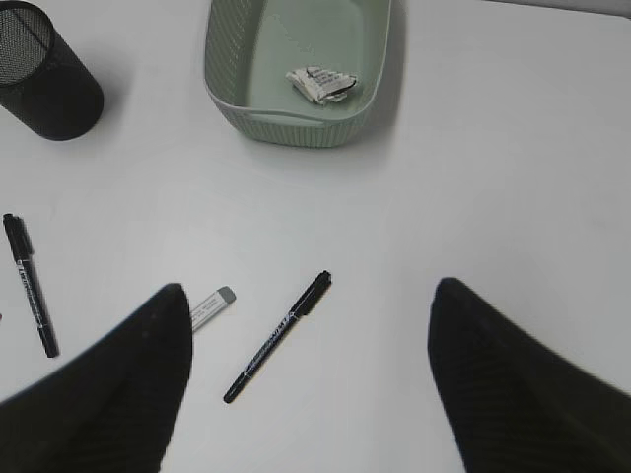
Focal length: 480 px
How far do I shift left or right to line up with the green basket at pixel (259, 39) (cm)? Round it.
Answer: Left: 5 centimeters.
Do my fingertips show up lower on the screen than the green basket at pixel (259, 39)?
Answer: Yes.
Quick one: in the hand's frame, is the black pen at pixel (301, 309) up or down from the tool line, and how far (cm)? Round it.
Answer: Down: 18 centimeters.
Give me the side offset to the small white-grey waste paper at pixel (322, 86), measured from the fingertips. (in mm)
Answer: Right: 17 millimeters.
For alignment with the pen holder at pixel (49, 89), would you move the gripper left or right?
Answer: Left.
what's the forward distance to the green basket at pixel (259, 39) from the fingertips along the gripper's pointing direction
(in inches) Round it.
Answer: 17 inches.
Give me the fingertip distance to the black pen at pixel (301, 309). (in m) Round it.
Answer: 0.31 meters.
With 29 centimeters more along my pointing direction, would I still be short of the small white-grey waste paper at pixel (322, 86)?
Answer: Yes.
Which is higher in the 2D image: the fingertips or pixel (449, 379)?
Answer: The fingertips.
